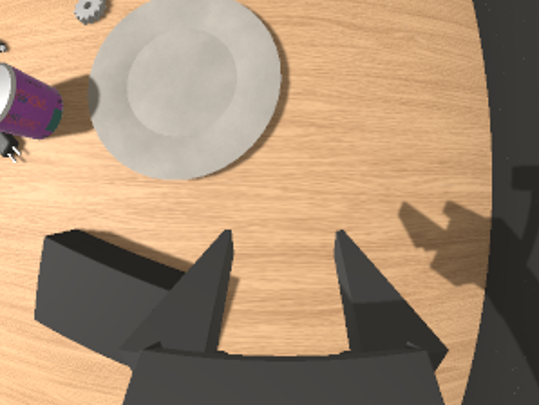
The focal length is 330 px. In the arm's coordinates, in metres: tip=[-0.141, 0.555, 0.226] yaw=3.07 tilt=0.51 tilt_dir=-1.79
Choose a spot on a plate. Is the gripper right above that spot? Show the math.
Plate: at (183, 85)
Where the gripper would land: (269, 210)
Offset right in the picture ≈ -0.103 m
Offset up in the picture ≈ 0.146 m
Picture right, in the arm's axes = (cos(yaw), sin(yaw)) = (cos(3.07), sin(3.07)) = (-0.997, 0.072)
Picture up, in the arm's axes = (-sin(yaw), cos(yaw)) = (-0.072, -0.997)
Move = offset right × picture right + offset up × picture up = -0.103 × (-0.997, 0.072) + 0.146 × (-0.072, -0.997) = (0.092, -0.153) m
Target = tip + move = (-0.141, 0.555) + (0.092, -0.153) = (-0.049, 0.402) m
Length of the move = √(0.092² + (-0.153)²) = 0.179 m
Lined up (within 0.02 m)? 0.179 ≥ 0.02, so no
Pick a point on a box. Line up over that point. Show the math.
Box: at (98, 290)
Where the gripper would land: (269, 210)
Offset right in the picture ≈ -0.179 m
Offset up in the picture ≈ -0.080 m
Picture right, in the arm's axes = (cos(yaw), sin(yaw)) = (cos(3.07), sin(3.07)) = (-0.997, 0.072)
Picture up, in the arm's axes = (-sin(yaw), cos(yaw)) = (-0.072, -0.997)
Move = offset right × picture right + offset up × picture up = -0.179 × (-0.997, 0.072) + (-0.080) × (-0.072, -0.997) = (0.184, 0.067) m
Target = tip + move = (-0.141, 0.555) + (0.184, 0.067) = (0.043, 0.622) m
Length of the move = √(0.184² + 0.067²) = 0.196 m
Lined up already (within 0.02 m)? 0.196 ≥ 0.02, so no
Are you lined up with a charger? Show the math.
Charger: at (6, 145)
Where the gripper would land: (269, 210)
Offset right in the picture ≈ -0.356 m
Offset up in the picture ≈ 0.079 m
Picture right, in the arm's axes = (cos(yaw), sin(yaw)) = (cos(3.07), sin(3.07)) = (-0.997, 0.072)
Picture up, in the arm's axes = (-sin(yaw), cos(yaw)) = (-0.072, -0.997)
Move = offset right × picture right + offset up × picture up = -0.356 × (-0.997, 0.072) + 0.079 × (-0.072, -0.997) = (0.349, -0.104) m
Target = tip + move = (-0.141, 0.555) + (0.349, -0.104) = (0.208, 0.451) m
Length of the move = √(0.349² + (-0.104)²) = 0.364 m
Lined up (within 0.02 m)? 0.364 ≥ 0.02, so no
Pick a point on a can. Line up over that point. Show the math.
Can: at (17, 103)
Where the gripper would land: (269, 210)
Offset right in the picture ≈ -0.273 m
Offset up in the picture ≈ 0.112 m
Picture right, in the arm's axes = (cos(yaw), sin(yaw)) = (cos(3.07), sin(3.07)) = (-0.997, 0.072)
Picture up, in the arm's axes = (-sin(yaw), cos(yaw)) = (-0.072, -0.997)
Move = offset right × picture right + offset up × picture up = -0.273 × (-0.997, 0.072) + 0.112 × (-0.072, -0.997) = (0.264, -0.131) m
Target = tip + move = (-0.141, 0.555) + (0.264, -0.131) = (0.123, 0.424) m
Length of the move = √(0.264² + (-0.131)²) = 0.295 m
Lined up already (within 0.02 m)? 0.295 ≥ 0.02, so no
